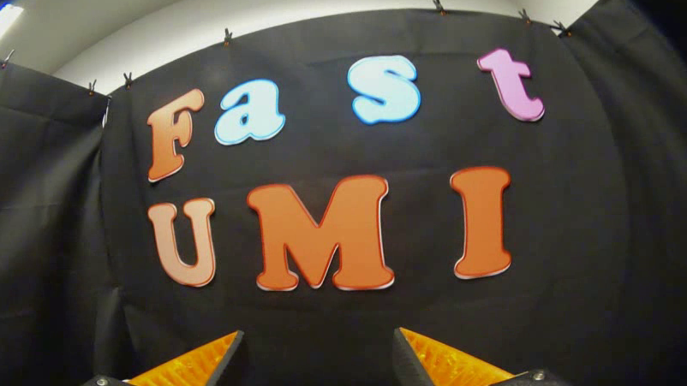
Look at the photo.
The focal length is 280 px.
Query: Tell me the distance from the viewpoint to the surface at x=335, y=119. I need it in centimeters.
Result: 66.8 centimeters
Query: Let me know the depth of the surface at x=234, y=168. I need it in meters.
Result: 0.713 meters
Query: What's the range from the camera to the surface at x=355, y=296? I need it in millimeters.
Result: 605 millimeters
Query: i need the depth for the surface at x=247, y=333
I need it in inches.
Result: 25.5 inches
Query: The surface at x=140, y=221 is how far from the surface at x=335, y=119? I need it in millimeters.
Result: 752 millimeters
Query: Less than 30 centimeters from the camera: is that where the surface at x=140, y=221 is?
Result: no
